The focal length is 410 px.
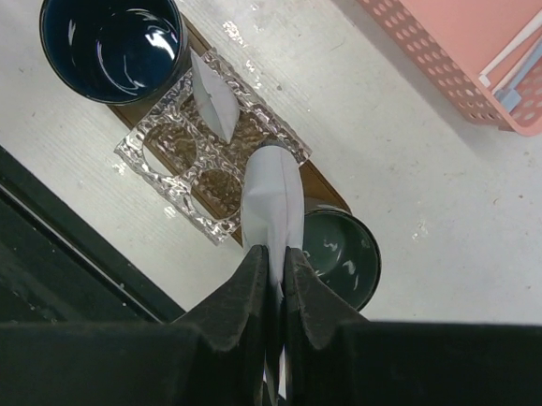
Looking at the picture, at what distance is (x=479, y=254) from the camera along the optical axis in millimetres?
434

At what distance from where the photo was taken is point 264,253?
136 millimetres

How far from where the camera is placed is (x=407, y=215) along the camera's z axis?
419mm

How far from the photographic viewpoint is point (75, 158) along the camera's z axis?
1.256 ft

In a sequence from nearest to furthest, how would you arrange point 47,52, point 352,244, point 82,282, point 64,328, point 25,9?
1. point 64,328
2. point 47,52
3. point 352,244
4. point 25,9
5. point 82,282

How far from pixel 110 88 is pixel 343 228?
0.214 meters

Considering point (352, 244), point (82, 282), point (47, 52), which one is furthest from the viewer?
point (82, 282)

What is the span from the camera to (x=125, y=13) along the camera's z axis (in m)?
0.327

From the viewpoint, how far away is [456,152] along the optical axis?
41.0 cm

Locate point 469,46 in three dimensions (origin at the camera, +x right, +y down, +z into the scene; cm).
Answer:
(19.4, -15.3, 38.7)

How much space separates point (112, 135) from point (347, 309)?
34.8cm

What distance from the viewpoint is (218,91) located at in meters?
0.222

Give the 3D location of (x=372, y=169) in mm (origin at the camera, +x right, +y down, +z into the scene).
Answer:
(102, -34, 407)

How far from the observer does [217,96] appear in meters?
0.219

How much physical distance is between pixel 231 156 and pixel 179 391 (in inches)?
10.06

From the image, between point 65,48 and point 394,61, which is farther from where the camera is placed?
point 394,61

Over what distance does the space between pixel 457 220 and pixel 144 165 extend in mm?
321

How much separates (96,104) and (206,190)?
0.163m

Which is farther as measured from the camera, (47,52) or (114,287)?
(114,287)

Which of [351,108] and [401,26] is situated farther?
[351,108]

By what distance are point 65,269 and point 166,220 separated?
0.110m

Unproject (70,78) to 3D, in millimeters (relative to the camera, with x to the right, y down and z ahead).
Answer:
(-133, -83, 271)

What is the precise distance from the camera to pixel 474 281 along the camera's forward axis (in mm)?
439
